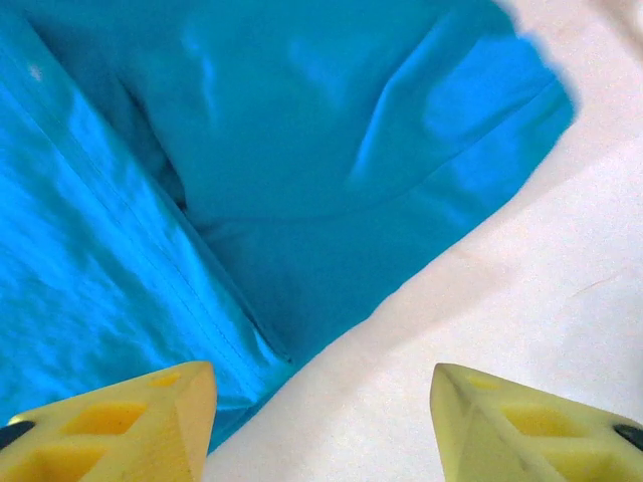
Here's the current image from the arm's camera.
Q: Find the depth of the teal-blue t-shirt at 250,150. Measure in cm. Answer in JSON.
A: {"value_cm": 19}
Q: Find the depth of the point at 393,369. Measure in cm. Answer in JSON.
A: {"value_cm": 19}
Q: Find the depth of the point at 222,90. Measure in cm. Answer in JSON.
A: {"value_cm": 19}
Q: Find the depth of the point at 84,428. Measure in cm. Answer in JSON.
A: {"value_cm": 7}
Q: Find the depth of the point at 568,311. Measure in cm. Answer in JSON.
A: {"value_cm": 22}
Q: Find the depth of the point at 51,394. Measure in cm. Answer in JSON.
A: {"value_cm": 15}
